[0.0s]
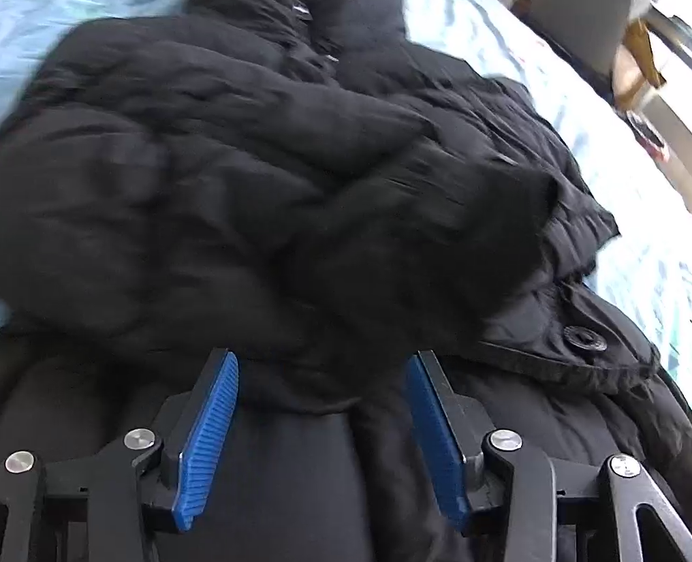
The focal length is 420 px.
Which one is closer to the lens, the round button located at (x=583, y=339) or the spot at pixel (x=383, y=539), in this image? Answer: the spot at pixel (x=383, y=539)
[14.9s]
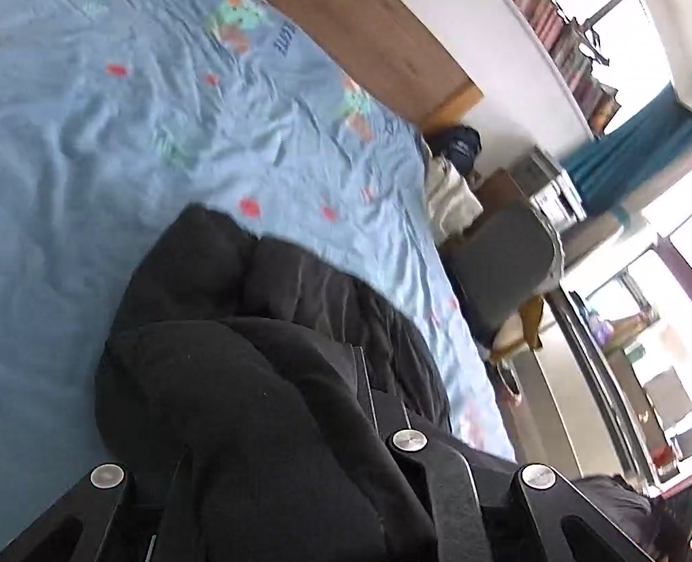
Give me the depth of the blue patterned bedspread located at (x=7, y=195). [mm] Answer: approx. 324 mm
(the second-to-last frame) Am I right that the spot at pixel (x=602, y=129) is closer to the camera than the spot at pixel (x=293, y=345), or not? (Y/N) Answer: N
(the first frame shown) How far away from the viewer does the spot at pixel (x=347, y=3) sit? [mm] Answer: approx. 396 mm
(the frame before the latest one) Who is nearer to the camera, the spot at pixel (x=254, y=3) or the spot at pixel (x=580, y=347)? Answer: the spot at pixel (x=580, y=347)
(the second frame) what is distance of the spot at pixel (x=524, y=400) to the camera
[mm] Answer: approx. 2129 mm
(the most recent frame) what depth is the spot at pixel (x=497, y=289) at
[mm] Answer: approx. 1619 mm
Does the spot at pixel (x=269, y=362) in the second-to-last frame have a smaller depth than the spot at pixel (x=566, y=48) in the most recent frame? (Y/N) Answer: Y
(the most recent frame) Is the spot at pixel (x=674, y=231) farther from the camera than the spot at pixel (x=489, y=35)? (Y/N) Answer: Y
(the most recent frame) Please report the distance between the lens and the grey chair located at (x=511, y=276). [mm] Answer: approx. 1582 mm
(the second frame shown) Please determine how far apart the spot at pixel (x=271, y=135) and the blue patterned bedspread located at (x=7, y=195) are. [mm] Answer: approx. 663 mm
